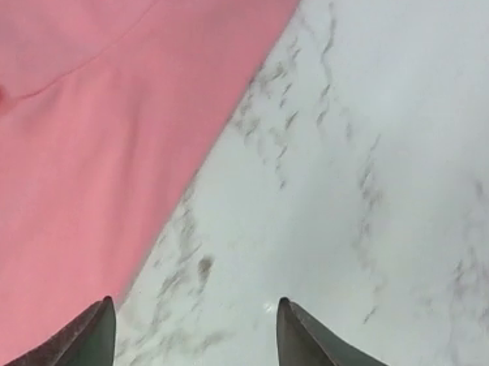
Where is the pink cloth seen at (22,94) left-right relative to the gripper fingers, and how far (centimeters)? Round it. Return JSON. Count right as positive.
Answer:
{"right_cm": -9}
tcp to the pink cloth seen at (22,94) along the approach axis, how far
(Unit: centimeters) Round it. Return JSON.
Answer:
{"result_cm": 16}
